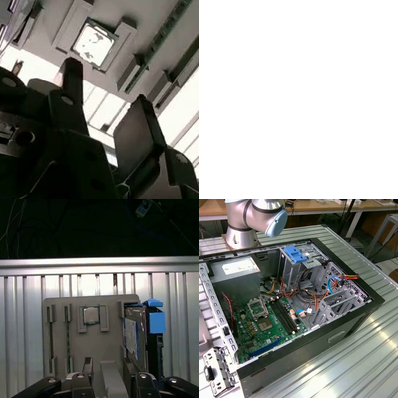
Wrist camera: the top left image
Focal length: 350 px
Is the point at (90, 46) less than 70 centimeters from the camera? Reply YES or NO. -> YES
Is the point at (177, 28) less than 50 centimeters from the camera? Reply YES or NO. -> YES
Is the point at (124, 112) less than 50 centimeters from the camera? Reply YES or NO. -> YES
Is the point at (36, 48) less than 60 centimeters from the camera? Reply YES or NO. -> YES
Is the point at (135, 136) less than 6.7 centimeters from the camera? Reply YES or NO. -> NO
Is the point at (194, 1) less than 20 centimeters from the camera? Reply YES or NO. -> NO
